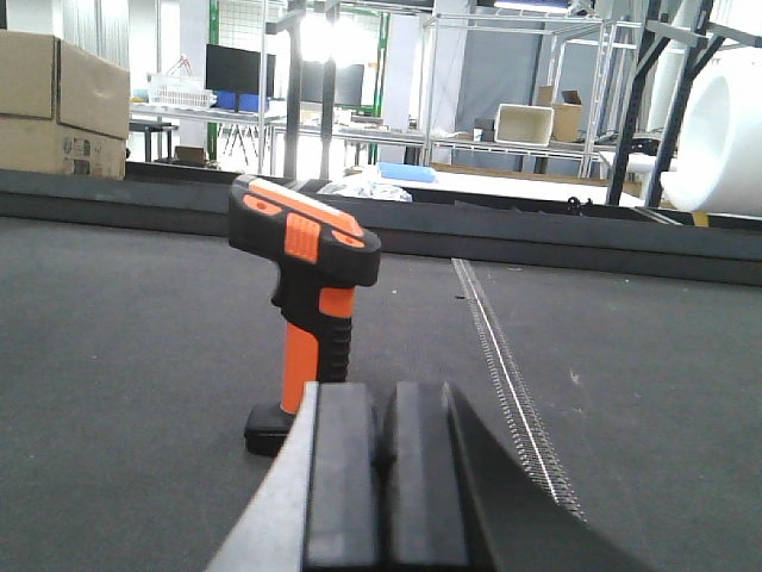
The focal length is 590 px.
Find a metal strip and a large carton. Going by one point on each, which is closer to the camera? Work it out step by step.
Metal strip: pixel (536, 452), depth ≈ 44.4 cm
Large carton: pixel (64, 98), depth ≈ 100.4 cm
Comparison: 44.4 < 100.4
Answer: metal strip
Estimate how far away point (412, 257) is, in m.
0.965
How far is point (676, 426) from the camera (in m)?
0.501
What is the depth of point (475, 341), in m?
0.643
